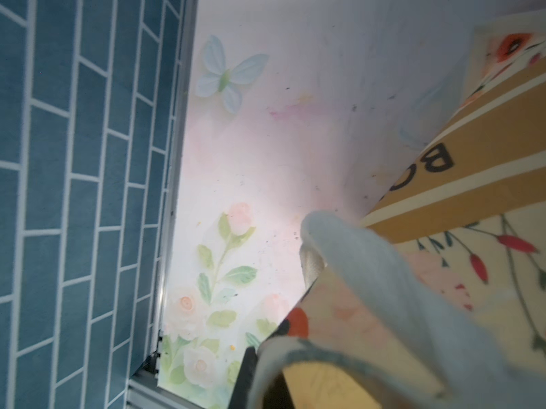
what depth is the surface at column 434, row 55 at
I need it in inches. 11.2 in
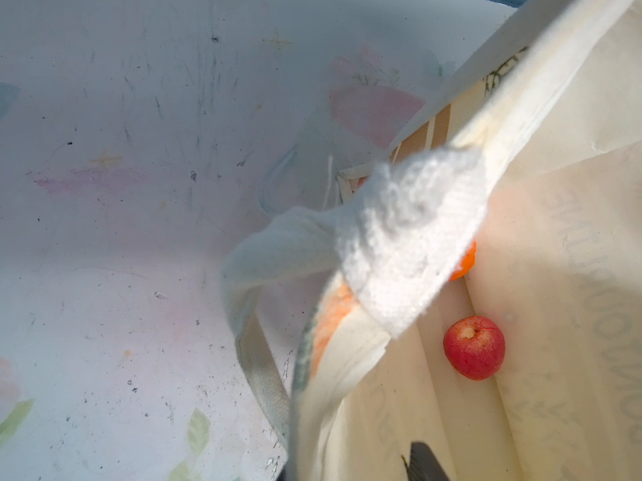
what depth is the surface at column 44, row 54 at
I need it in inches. 12.0 in
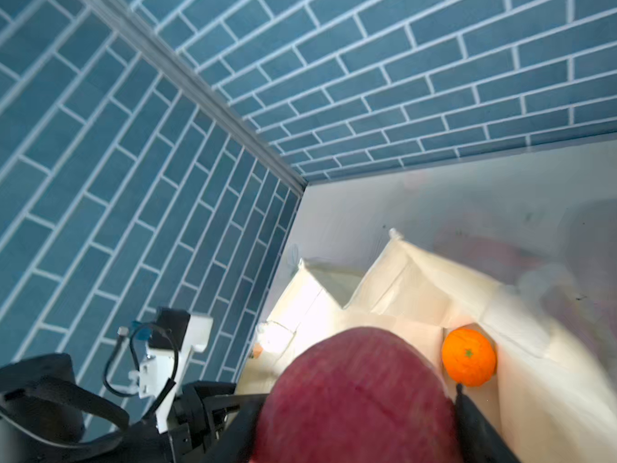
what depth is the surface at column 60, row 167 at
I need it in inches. 21.3 in
